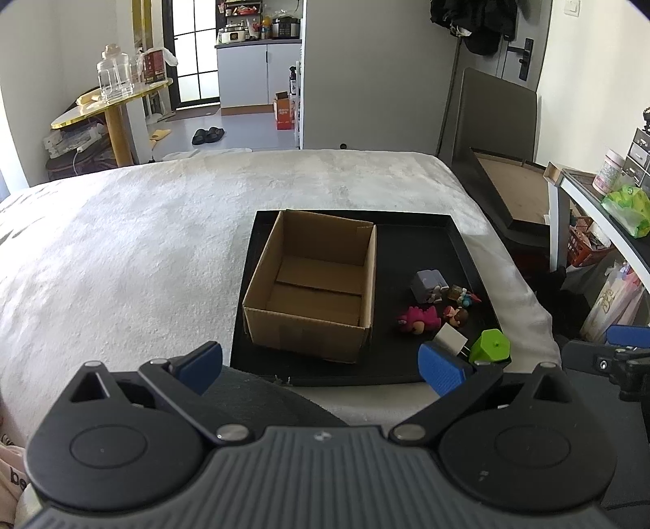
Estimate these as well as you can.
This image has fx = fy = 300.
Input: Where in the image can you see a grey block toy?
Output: [427, 285]
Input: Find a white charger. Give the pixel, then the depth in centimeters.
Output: [451, 338], 40.1 cm
